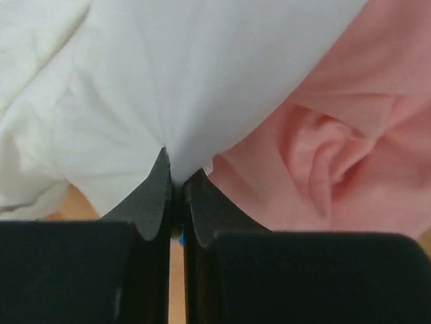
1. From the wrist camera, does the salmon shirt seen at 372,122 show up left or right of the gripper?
Right
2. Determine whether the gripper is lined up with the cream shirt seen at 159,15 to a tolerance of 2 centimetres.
No
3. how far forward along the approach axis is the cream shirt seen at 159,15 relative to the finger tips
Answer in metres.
0.055 metres
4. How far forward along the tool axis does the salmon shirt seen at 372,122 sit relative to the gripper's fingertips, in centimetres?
1.8 centimetres
